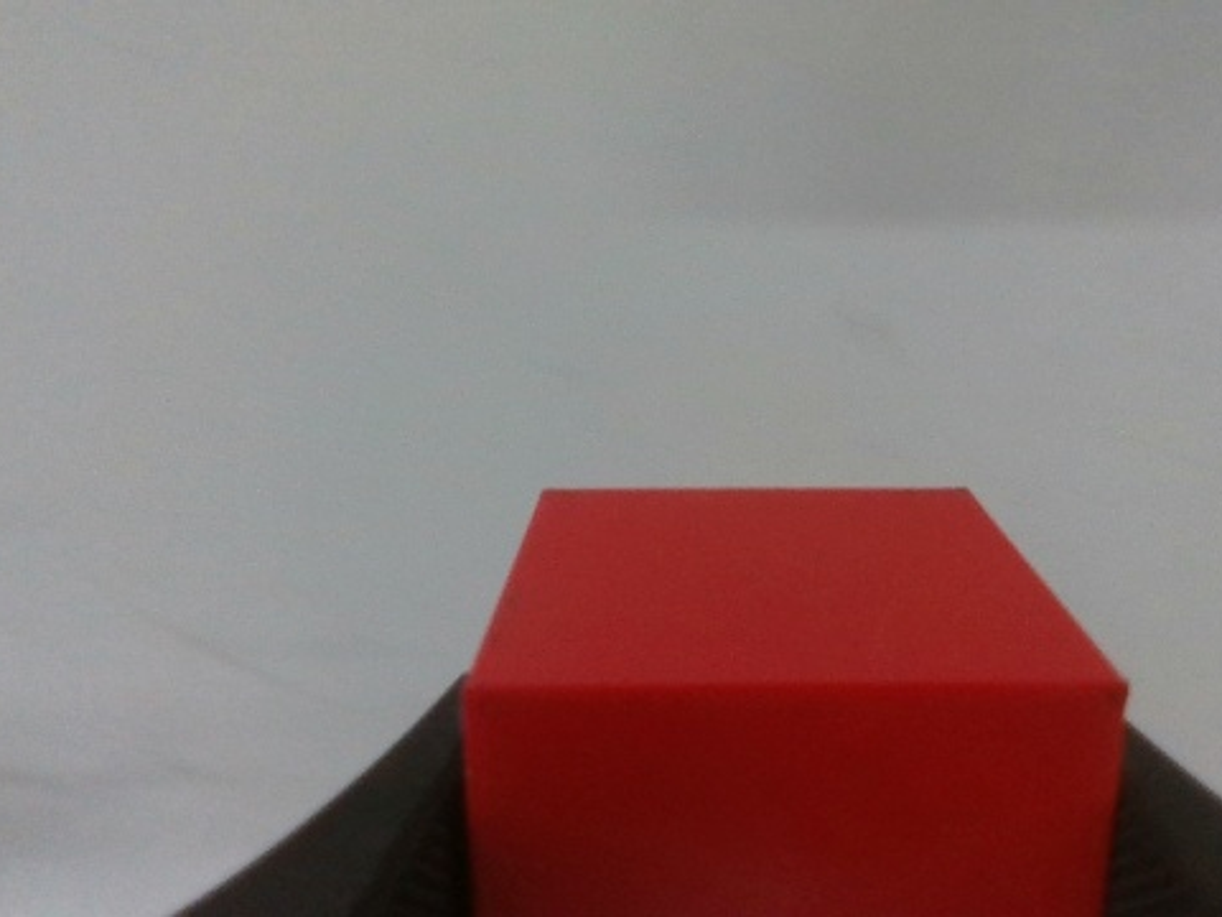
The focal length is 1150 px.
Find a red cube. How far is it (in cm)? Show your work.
Location: (787, 689)
Endpoints: (464, 703), (1123, 703)
Size in pixels = 1123 - 464 = 659 px
Actual size: about 6.0 cm
Distance from the camera = focal length * actual size / size in pixels = 1150 * 6.0 / 659 = 10.5 cm
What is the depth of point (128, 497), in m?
0.227
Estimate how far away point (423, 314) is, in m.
0.220
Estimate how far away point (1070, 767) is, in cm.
9.8
